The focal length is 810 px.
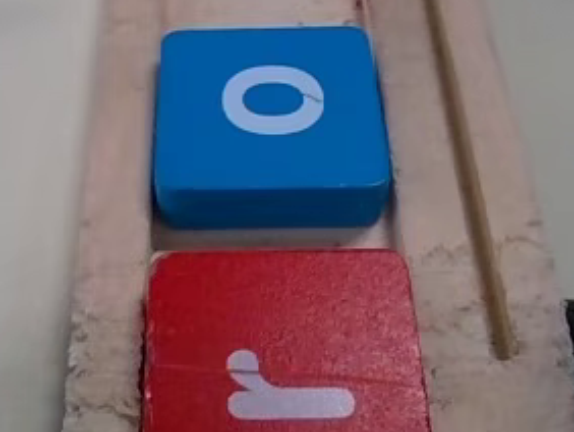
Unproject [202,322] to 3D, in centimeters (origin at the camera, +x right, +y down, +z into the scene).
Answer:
(-1.0, 1.3, 9.3)

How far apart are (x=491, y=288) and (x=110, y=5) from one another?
0.078 meters

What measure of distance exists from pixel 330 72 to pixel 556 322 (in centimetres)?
4.7

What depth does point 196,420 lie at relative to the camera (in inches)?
3.38

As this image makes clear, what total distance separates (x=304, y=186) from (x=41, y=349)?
1.58 inches

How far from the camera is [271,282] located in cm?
9.7

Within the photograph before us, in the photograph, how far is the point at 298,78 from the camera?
4.67 inches

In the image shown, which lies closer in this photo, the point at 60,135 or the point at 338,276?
the point at 338,276

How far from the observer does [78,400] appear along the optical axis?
0.092 m

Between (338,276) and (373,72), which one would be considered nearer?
(338,276)

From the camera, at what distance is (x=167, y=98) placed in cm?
11.6

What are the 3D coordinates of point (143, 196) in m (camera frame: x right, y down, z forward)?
(-0.020, -0.003, 0.111)

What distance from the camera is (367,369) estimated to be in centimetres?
9.1

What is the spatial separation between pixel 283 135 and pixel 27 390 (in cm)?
4.8

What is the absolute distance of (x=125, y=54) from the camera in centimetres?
12.9

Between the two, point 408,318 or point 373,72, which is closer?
point 408,318

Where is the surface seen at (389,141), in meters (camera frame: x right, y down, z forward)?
(0.014, -0.010, 0.118)

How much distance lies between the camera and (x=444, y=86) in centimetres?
12.7

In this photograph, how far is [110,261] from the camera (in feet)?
0.343
